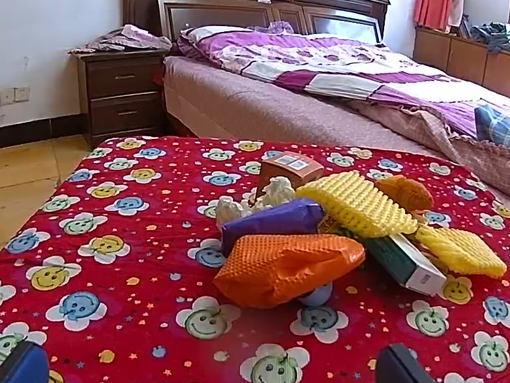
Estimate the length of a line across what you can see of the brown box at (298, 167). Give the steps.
Actual size ≈ 5.9 cm
Opposite edges: (258, 172), (321, 165)
Size in the image = sqrt((321 - 258)^2 + (172 - 165)^2) = 63 px
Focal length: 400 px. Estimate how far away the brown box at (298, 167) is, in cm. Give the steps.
Depth = focal length * actual size / size in the image = 400 * 5.9 / 63 = 37.5 cm
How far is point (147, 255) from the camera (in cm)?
31.2
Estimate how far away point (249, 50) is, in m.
1.811
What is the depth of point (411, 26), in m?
2.937
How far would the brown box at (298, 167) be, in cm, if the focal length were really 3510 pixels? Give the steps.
Depth = focal length * actual size / size in the image = 3510 * 5.9 / 63 = 328.7 cm
